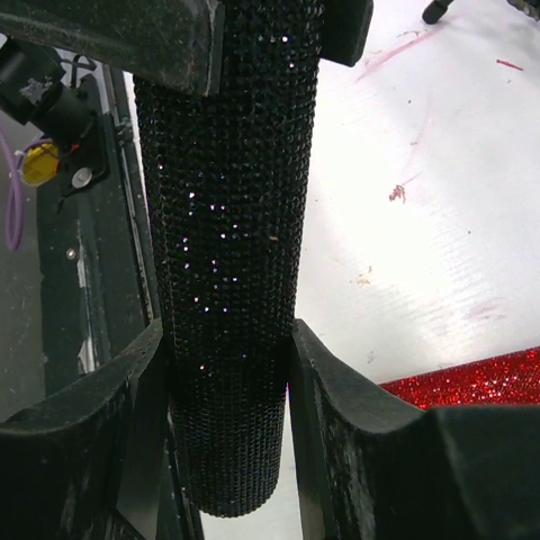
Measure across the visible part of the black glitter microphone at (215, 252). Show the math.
Physical size ≈ 3.6 cm
Opposite edges: (154, 247), (297, 260)
Size in the image = √((297 - 154)² + (260 - 247)²) = 144 px
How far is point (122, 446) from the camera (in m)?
0.07
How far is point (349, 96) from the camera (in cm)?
42.4
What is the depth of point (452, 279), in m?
0.32
